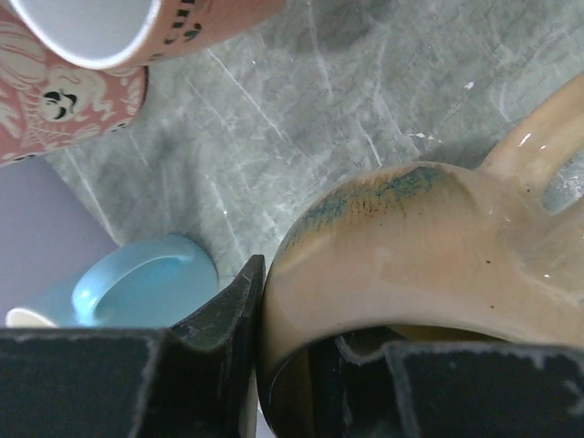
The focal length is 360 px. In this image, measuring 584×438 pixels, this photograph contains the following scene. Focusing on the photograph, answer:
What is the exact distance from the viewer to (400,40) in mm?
144

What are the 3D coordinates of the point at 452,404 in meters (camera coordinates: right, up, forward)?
(0.015, -0.018, 0.034)

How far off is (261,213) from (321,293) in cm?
13.5

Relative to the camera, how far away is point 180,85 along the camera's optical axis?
20.0 cm

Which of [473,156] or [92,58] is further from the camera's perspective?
[473,156]

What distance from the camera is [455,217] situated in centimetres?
8.3

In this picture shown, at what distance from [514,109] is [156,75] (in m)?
0.182

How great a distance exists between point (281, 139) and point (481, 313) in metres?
0.138

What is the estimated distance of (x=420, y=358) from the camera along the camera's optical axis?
0.035 metres

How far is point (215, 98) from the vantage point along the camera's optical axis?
0.194 meters

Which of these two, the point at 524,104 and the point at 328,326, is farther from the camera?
the point at 524,104

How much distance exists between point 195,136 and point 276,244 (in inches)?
3.19

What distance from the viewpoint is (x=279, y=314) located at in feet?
0.305

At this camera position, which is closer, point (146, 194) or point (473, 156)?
point (473, 156)

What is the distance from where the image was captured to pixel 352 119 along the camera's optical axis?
167 millimetres

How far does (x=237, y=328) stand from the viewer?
76 mm

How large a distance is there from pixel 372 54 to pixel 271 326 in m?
0.120

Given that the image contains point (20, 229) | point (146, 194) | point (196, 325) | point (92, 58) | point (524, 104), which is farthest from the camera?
point (20, 229)

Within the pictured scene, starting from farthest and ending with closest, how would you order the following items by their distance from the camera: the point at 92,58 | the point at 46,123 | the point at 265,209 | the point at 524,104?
the point at 265,209 > the point at 46,123 > the point at 524,104 > the point at 92,58

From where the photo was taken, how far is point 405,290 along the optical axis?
0.255ft

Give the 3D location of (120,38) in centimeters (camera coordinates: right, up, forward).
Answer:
(-5.0, 5.4, 10.4)

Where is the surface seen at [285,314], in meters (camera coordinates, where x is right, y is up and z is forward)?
(-0.002, -0.024, 0.091)

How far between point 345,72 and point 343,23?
20mm
